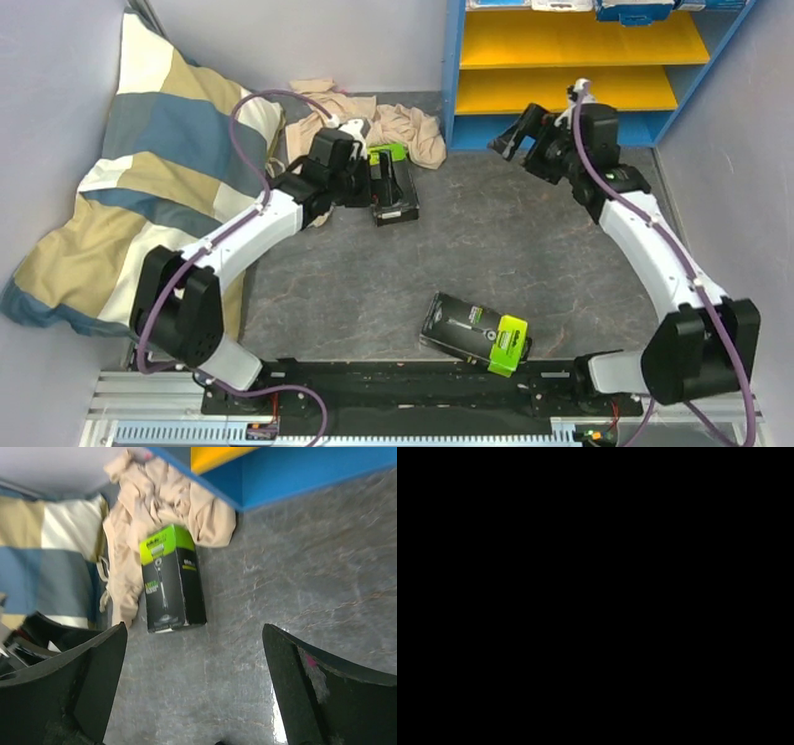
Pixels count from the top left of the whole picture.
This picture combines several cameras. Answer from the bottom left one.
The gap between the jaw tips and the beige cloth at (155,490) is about 44 centimeters.
